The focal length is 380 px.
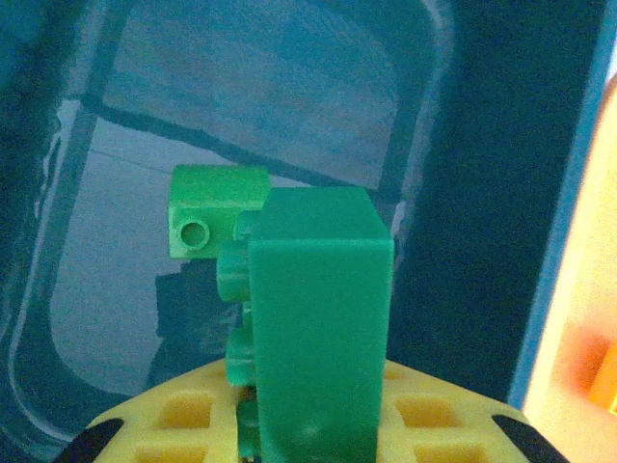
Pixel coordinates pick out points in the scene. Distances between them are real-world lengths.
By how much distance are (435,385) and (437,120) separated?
0.389 feet

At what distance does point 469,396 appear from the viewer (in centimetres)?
6.7

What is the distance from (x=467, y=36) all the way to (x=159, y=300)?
16.1 centimetres

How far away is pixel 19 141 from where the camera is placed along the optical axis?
126 mm

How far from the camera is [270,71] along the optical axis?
14.3 centimetres

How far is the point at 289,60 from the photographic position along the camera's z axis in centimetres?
14.5

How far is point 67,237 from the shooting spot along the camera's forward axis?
13.3cm

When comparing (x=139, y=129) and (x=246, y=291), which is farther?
(x=139, y=129)

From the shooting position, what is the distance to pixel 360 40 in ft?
0.50

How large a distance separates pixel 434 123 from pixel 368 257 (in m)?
0.13

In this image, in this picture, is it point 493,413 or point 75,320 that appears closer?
point 493,413

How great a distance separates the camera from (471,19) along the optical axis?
153mm

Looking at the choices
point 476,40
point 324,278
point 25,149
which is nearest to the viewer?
point 324,278

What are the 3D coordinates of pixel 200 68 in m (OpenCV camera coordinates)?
(-0.038, -0.060, 0.138)

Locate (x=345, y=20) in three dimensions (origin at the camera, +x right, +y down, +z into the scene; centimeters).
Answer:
(1.7, -8.4, 15.0)

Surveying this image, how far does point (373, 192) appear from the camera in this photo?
6.08 inches

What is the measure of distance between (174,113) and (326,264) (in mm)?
113

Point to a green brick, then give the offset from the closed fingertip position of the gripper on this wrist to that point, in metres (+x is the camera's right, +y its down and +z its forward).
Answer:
(318, 317), offset (0.001, -0.024, -0.042)
